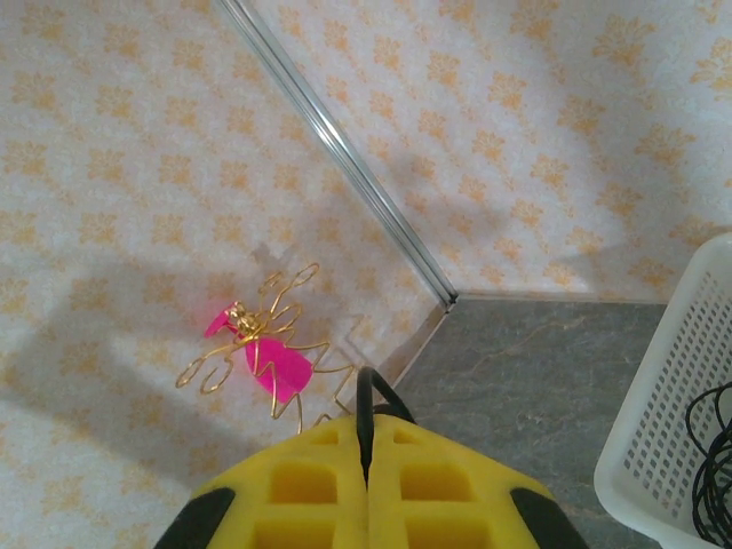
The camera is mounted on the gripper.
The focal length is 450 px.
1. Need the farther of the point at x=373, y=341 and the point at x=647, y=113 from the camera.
Looks like the point at x=373, y=341.
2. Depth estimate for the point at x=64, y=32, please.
The depth is 622 millimetres.
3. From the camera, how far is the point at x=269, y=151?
I'd estimate 783 millimetres.
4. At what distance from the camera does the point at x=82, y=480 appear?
Around 628 millimetres.
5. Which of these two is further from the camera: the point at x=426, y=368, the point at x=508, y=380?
The point at x=426, y=368 is more distant.
